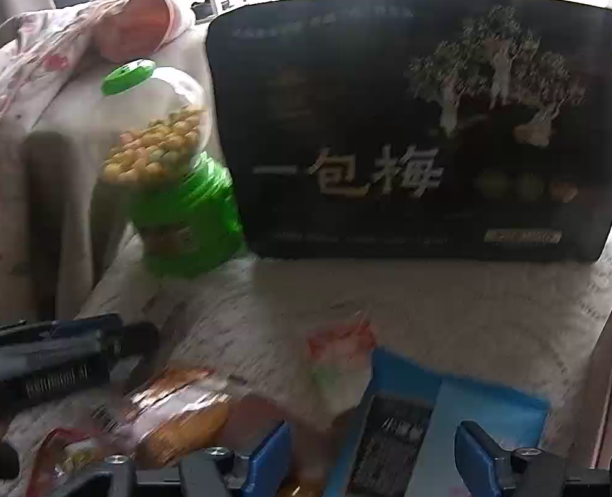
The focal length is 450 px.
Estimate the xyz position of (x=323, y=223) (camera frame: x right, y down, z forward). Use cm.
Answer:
(1.0, -1.5, 28.1)

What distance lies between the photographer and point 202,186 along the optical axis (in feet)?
0.982

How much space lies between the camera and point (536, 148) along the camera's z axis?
22.3 centimetres

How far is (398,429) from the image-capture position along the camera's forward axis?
0.591 feet

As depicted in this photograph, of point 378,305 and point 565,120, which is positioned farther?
point 378,305

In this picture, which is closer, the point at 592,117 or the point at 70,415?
the point at 592,117

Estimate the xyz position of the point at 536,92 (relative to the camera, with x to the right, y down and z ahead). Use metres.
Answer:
(0.116, -0.087, 0.210)

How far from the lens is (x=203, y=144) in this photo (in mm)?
295

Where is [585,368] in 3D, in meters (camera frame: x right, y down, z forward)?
(0.144, 0.059, 0.200)

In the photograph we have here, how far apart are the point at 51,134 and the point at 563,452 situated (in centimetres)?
38.6

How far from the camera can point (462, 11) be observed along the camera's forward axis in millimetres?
200

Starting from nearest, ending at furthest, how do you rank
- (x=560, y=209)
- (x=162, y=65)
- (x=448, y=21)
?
(x=448, y=21) → (x=560, y=209) → (x=162, y=65)

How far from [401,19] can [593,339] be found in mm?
198

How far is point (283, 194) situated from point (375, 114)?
74 millimetres

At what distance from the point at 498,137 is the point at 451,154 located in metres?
0.028

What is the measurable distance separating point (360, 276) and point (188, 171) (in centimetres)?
13.2

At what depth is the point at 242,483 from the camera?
0.084 metres

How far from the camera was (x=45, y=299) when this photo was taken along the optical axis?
0.353m

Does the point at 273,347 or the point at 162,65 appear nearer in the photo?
the point at 273,347

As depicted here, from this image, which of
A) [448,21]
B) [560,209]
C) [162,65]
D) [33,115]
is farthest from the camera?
[162,65]

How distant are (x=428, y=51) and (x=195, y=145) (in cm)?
15.2

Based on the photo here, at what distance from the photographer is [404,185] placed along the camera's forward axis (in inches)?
9.97

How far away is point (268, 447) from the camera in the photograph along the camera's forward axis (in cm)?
10.3
